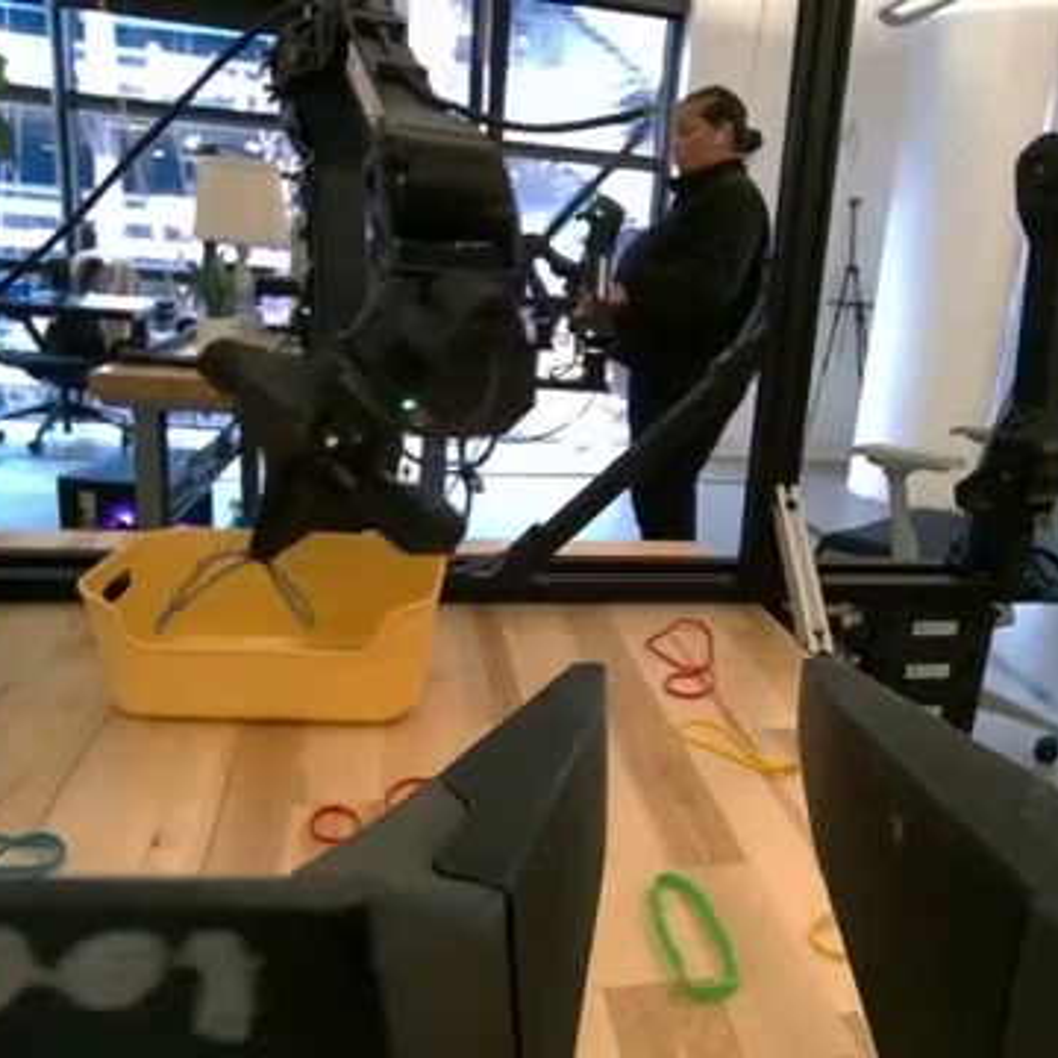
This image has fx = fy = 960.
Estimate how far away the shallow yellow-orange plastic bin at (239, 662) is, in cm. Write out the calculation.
True size ≈ 18.8 cm
Opposite edges: (91, 622), (432, 629)
Apparent size = sqrt((432 - 91)^2 + (629 - 622)^2) = 341 px
Distance from the camera = focal length * true size / apparent size = 960 * 18.8 / 341 = 52.9 cm
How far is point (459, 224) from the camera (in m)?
0.511
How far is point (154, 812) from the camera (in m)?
0.467
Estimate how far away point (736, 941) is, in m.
0.413
